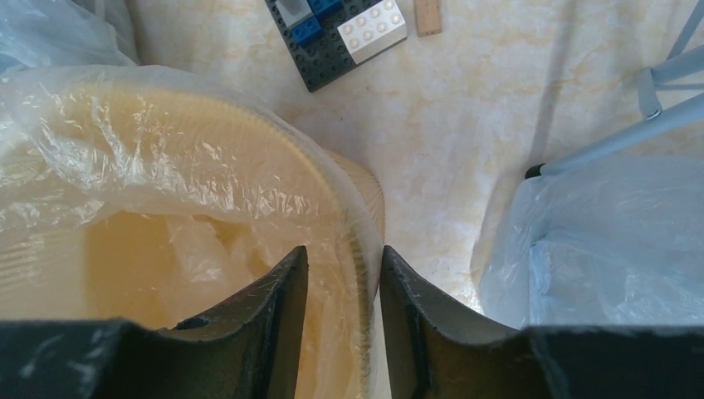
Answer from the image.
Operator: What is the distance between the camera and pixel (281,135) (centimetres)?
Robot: 13.2cm
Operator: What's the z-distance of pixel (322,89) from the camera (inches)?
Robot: 16.9in
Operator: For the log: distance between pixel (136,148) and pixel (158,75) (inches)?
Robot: 1.2in
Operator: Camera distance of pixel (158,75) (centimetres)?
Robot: 13.9cm
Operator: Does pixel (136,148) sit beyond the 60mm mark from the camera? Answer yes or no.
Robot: yes
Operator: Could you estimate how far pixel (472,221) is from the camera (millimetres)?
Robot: 412mm
